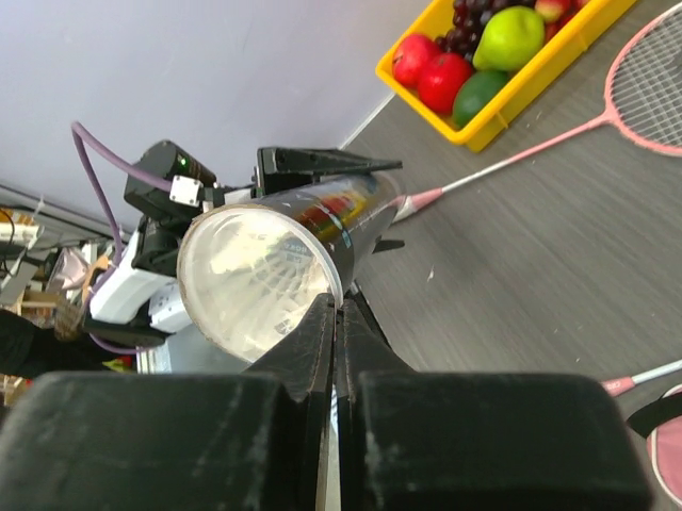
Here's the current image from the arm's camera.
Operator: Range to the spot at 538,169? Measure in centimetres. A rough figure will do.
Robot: 50 centimetres
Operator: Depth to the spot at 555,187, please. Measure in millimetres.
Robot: 479 millimetres
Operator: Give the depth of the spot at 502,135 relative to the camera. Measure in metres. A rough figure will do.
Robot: 0.55 metres
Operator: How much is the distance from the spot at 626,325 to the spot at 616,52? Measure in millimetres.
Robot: 323 millimetres
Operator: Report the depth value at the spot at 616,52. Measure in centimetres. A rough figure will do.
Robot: 49 centimetres
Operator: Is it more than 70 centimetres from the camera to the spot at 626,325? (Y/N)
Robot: N
